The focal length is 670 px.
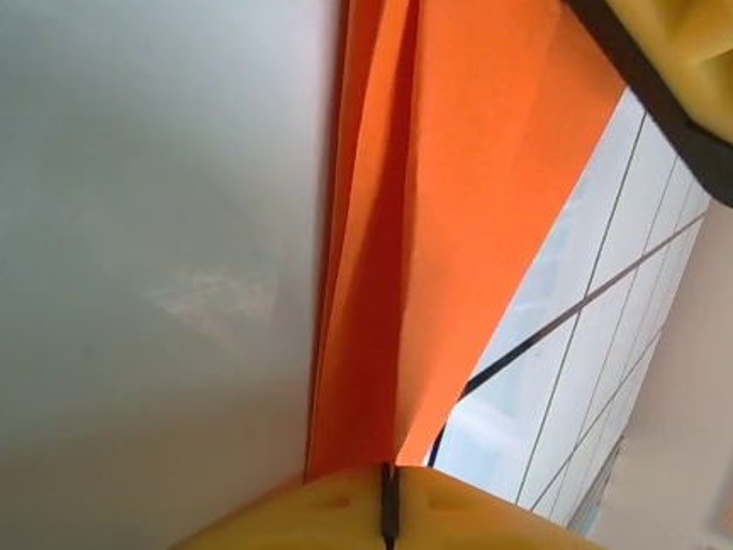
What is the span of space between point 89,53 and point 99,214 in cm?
1.1

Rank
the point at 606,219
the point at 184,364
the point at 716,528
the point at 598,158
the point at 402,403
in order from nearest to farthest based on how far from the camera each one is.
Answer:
the point at 184,364
the point at 402,403
the point at 598,158
the point at 606,219
the point at 716,528

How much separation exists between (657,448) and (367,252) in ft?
2.050

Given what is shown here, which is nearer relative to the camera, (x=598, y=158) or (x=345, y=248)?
(x=345, y=248)

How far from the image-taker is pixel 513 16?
0.081 meters

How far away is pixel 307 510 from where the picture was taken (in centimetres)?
7.8

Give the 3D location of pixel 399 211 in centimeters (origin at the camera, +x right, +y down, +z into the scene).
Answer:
(0.4, -0.8, 8.0)

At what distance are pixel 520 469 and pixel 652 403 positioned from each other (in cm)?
44.4

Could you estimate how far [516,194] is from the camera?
4.04 inches

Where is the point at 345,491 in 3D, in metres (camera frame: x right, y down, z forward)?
(-0.003, 0.026, 0.082)

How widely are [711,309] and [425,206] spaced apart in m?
0.565

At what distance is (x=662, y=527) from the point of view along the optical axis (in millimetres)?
631

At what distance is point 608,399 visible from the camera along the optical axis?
0.388 m

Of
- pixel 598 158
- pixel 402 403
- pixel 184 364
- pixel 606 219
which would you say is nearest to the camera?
pixel 184 364

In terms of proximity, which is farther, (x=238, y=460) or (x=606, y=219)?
(x=606, y=219)

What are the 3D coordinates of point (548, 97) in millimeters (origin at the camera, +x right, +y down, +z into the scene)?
(27, -26, 97)

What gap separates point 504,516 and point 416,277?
0.099 ft

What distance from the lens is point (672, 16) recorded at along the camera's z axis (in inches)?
2.74

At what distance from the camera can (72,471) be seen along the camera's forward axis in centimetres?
5.5

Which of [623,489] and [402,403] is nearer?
[402,403]

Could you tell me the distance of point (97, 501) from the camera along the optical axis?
0.192ft

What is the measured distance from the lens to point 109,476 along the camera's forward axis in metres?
0.058
